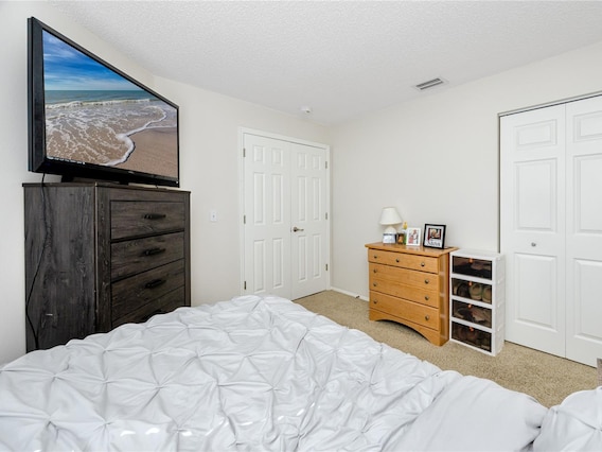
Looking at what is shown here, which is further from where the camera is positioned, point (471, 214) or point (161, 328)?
point (471, 214)

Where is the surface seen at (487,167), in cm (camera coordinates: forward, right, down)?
(255, 177, -56)

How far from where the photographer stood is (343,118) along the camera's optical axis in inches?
148

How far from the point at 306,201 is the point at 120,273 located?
2563 millimetres

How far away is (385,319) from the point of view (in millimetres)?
3011

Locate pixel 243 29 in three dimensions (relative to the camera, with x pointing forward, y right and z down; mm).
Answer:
(1909, -390, -1345)

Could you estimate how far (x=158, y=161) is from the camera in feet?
7.63

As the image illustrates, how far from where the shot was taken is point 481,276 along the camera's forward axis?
2.33m

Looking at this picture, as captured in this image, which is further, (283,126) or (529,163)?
(283,126)

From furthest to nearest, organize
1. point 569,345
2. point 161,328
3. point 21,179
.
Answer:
point 569,345, point 21,179, point 161,328

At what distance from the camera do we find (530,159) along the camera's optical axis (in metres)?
2.30

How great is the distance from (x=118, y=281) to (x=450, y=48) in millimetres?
2806

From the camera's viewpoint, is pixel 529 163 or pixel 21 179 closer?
pixel 21 179

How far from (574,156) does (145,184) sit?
3403 mm

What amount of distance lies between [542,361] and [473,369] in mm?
615

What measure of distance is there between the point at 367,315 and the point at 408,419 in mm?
2507

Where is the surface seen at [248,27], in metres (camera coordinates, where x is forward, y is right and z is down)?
(1.88, -0.35, -1.34)

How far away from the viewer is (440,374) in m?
0.96

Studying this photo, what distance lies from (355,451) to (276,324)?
0.75 meters

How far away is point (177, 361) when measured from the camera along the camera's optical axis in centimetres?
103

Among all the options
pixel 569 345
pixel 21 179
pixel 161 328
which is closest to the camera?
pixel 161 328

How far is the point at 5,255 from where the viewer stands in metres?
1.51

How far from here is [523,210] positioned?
235 centimetres
